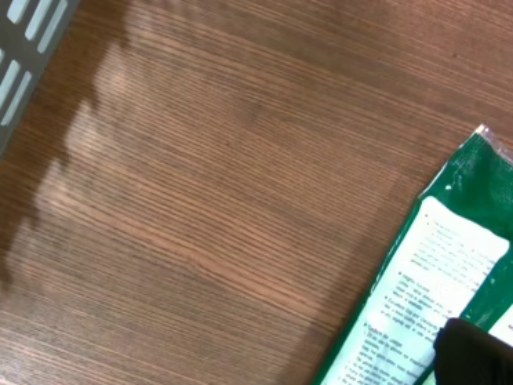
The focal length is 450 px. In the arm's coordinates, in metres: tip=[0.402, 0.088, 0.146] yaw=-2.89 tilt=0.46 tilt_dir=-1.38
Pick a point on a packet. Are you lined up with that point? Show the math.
Packet: pixel (509, 258)
Where the gripper would land: (193, 250)
Offset right in the image ~ 0.175 m
Offset up in the image ~ -0.004 m
Image right, in the arm's axes = (cos(yaw), sin(yaw)) = (cos(-2.89), sin(-2.89)) = (-0.969, -0.249)
Image up, in the arm's axes = (-sin(yaw), cos(yaw)) = (0.249, -0.969)
Move = offset right * image right + offset up * image up = 0.175 * (-0.969, -0.249) + (-0.004) * (0.249, -0.969) = (-0.171, -0.040) m
Goal = tip + move = (0.402, 0.088) + (-0.171, -0.040) = (0.231, 0.048) m
Distance to move = sqrt((-0.171)**2 + (-0.040)**2) = 0.176 m
Lined up (within 0.02 m)? 0.176 >= 0.02, so no
